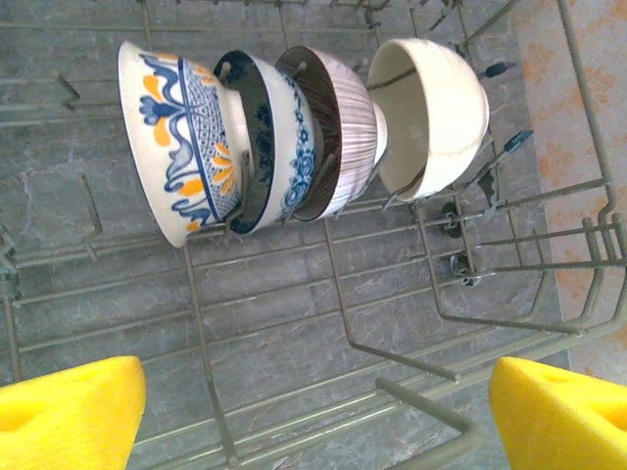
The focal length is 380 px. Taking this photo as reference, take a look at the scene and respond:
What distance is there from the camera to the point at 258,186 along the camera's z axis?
0.232 metres

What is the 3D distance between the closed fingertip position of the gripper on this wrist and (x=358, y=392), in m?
0.262

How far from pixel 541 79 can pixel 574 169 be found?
134 millimetres

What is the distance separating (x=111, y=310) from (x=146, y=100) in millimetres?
172

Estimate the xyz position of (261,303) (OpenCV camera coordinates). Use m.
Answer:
(-0.047, 0.059, 0.317)

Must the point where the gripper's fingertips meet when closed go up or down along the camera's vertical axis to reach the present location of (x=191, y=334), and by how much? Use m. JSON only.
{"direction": "down", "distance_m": 0.044}

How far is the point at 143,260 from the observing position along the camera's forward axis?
0.963ft

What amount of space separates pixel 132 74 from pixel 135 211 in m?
0.141

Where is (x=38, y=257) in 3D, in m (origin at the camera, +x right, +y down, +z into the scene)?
(-0.199, 0.018, 0.271)

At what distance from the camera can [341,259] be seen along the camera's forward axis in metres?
0.346

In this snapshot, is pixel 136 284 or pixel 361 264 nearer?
pixel 136 284

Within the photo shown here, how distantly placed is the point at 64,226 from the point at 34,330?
0.246ft

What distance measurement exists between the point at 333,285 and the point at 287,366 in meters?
0.079

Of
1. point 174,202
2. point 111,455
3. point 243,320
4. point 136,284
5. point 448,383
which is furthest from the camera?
point 243,320

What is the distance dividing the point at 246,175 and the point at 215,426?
0.645 ft

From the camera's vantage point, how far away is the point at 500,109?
1.443ft

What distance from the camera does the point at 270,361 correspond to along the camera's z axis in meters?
0.312

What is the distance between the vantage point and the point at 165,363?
0.940ft

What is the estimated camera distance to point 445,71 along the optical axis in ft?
0.785

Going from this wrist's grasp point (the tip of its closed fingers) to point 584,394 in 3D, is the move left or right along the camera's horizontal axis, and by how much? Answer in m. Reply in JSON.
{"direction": "right", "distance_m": 0.050}

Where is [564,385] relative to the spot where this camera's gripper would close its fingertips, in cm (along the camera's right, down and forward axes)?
(4.9, -0.5, -1.8)

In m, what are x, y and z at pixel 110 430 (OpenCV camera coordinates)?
(-0.043, 0.041, 0.079)

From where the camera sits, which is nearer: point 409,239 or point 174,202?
point 174,202

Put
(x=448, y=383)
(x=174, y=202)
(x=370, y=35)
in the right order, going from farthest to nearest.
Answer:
(x=370, y=35), (x=174, y=202), (x=448, y=383)

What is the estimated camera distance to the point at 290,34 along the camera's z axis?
1.204 ft

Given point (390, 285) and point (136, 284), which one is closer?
point (136, 284)

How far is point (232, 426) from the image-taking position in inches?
11.59
